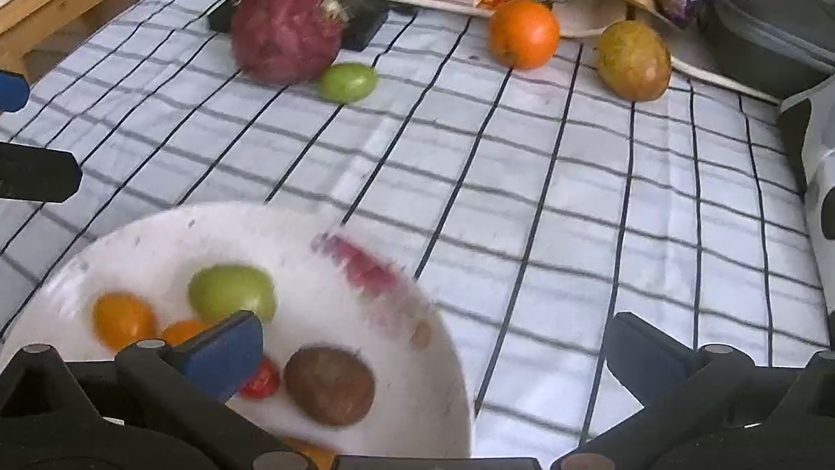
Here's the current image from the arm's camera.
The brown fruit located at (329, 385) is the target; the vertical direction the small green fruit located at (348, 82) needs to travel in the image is down.
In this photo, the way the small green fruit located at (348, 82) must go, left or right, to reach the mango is right.
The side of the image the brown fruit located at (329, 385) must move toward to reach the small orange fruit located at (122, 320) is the left.
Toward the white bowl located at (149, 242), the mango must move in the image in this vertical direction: down.
